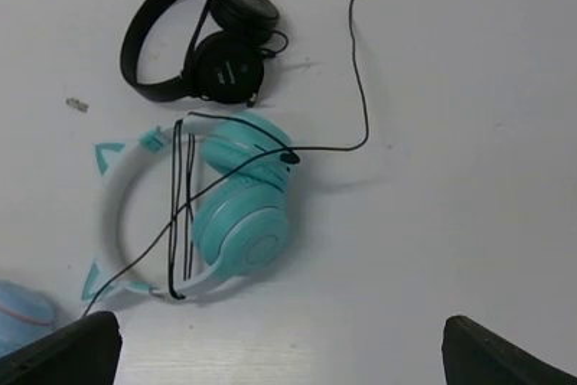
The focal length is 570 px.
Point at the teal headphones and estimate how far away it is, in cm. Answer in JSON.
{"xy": [237, 221], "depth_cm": 46.1}
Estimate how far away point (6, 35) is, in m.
0.669
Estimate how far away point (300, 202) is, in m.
0.535
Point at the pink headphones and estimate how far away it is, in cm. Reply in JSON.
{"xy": [0, 317], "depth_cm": 48.5}
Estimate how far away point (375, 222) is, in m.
0.515
